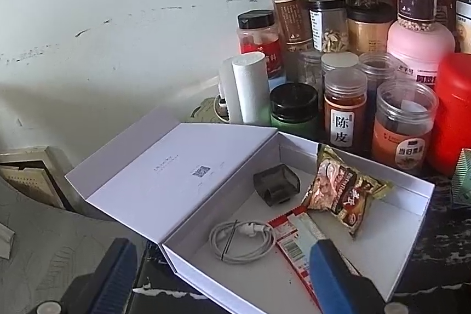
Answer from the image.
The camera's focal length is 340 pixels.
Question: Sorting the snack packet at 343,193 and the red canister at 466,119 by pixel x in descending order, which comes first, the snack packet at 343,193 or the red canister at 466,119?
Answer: the red canister

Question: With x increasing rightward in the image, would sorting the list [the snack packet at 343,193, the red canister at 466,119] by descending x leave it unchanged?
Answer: no

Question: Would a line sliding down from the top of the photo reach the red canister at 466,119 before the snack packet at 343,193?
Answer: yes

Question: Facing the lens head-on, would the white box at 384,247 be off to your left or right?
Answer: left

